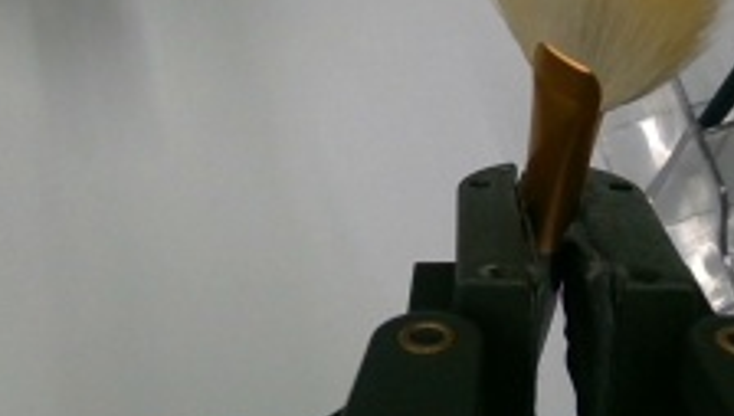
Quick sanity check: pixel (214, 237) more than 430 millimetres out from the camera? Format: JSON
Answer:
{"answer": false}
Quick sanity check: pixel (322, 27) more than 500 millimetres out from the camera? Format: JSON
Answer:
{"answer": false}
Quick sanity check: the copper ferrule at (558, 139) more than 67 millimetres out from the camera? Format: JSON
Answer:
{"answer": true}
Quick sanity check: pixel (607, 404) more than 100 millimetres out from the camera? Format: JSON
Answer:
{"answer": false}
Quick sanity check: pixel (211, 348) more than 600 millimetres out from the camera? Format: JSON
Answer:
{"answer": false}
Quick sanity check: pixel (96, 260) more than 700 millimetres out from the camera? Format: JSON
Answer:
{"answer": false}
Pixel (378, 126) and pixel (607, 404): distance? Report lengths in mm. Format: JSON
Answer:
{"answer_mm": 220}
